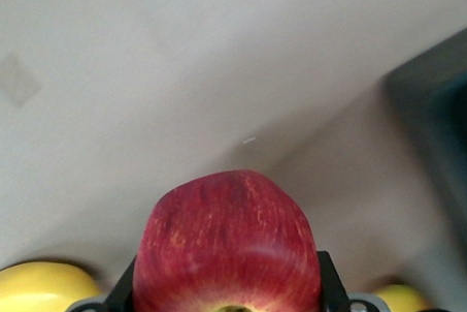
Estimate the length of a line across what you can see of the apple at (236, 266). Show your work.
Physical span ~ 5.7 cm
Edge pixels: (135, 266), (318, 266)
Span in the image = 318 - 135 = 183 px
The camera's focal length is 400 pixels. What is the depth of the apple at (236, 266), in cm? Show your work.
Depth = focal length * physical span / span in the image = 400 * 5.7 / 183 = 12.5 cm
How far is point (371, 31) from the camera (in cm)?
25.8
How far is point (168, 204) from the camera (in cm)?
13.8
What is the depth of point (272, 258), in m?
0.12
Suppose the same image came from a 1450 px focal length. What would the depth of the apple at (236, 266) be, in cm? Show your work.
Depth = focal length * physical span / span in the image = 1450 * 5.7 / 183 = 45.2 cm
